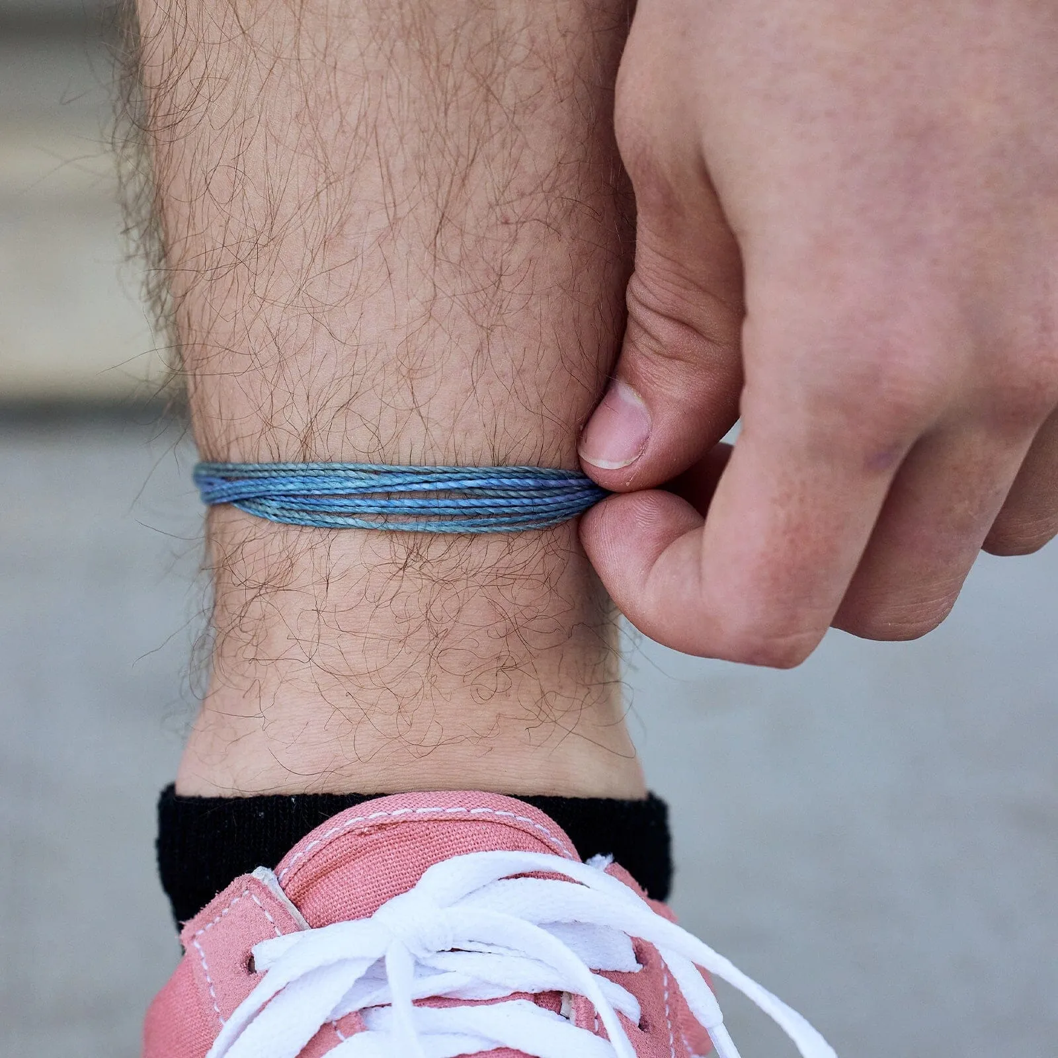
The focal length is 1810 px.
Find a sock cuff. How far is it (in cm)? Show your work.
Pixel: (289, 819)
Edges: (158, 840), (666, 832)
Size in the image = √((666 − 158)² + (840 − 832)²) = 508 px
True size ≈ 9.0 cm
Depth = focal length × true size ÷ size in the image = 1810 × 9.0 ÷ 508 = 32.1 cm
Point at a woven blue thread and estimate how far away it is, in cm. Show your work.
Pixel: (401, 494)
Edges: (198, 488), (608, 494)
Size in the image = √((608 − 198)² + (494 − 488)²) = 410 px
True size ≈ 6.9 cm
Depth = focal length × true size ÷ size in the image = 1810 × 6.9 ÷ 410 = 30.5 cm
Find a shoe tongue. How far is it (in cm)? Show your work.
Pixel: (405, 849)
Edges: (280, 881), (542, 813)
Size in the image = √((542 − 280)² + (881 − 813)²) = 271 px
True size ≈ 4.6 cm
Depth = focal length × true size ÷ size in the image = 1810 × 4.6 ÷ 271 = 30.7 cm
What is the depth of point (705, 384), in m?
0.298
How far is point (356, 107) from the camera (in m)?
0.296
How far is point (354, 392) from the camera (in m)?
0.304
